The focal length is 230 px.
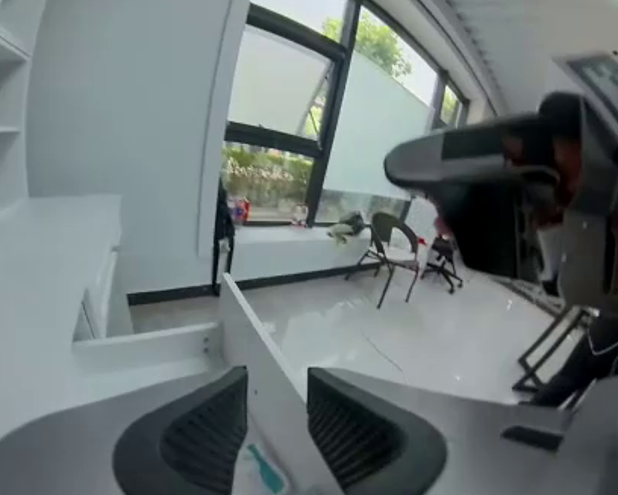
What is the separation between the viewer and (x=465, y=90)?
2907mm

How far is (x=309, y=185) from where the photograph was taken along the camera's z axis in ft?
6.970

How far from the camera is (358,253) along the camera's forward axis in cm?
241.7

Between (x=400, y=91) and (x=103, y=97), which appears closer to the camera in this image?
(x=103, y=97)

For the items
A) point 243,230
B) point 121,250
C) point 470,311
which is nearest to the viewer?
point 121,250

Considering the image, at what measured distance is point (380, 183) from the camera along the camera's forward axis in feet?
8.998

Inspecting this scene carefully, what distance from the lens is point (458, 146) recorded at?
12.2 cm

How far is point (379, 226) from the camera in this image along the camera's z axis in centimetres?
216.6

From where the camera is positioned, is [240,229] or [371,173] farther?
[371,173]

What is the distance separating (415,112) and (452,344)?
267.8 cm

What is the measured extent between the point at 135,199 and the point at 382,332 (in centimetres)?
192.0

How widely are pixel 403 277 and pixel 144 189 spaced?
2.769 metres

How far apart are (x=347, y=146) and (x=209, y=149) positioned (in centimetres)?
146.7

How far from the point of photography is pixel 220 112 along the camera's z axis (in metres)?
1.074

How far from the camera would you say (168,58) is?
2.608ft

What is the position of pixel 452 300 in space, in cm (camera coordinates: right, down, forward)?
(179.5, 64.6, 261.3)

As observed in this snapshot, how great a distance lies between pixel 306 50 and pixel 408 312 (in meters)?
2.493

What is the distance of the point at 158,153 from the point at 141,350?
1.026 meters

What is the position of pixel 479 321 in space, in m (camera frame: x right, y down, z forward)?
(1.999, 0.841, 2.304)

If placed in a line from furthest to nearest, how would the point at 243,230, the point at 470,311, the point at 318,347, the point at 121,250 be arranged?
the point at 470,311, the point at 243,230, the point at 318,347, the point at 121,250

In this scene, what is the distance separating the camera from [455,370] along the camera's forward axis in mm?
1548

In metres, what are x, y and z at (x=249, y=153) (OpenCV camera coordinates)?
(-0.458, -0.742, 1.679)

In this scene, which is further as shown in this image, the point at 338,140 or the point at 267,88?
the point at 338,140
